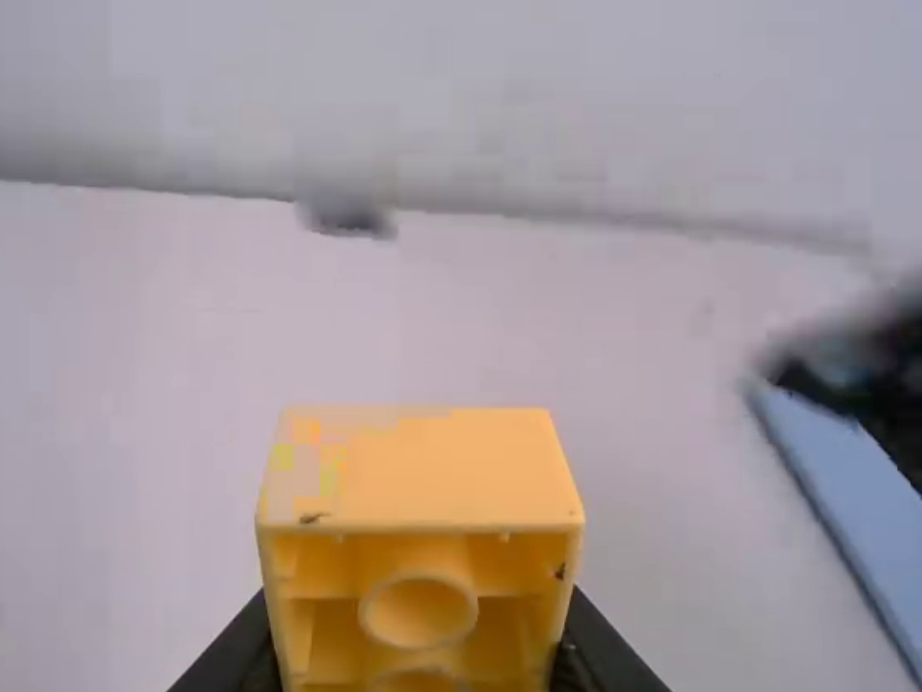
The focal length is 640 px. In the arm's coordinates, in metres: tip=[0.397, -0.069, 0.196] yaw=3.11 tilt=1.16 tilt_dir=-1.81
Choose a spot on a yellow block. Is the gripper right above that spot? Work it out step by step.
Yellow block: pixel (432, 482)
Going straight down, the gripper lands at: (416, 604)
Offset right in the picture: about -0.012 m (as if seen from straight overhead; perspective puts the point's pixel right of the landing spot)
Offset up in the picture: about 0.003 m
Picture right, in the arm's axes = (cos(yaw), sin(yaw)) = (cos(3.11), sin(3.11)) = (-1.000, 0.032)
Picture up, in the arm's axes = (-sin(yaw), cos(yaw)) = (-0.032, -1.000)
Move = offset right * picture right + offset up * picture up = -0.012 * (-1.000, 0.032) + 0.003 * (-0.032, -1.000) = (0.012, -0.003) m
New position = tip + move = (0.397, -0.069) + (0.012, -0.003) = (0.409, -0.072) m
Length of the move = sqrt(0.012^2 + (-0.003)^2) = 0.012 m
Lined up (within 0.02 m)? 0.012 < 0.02, so yes
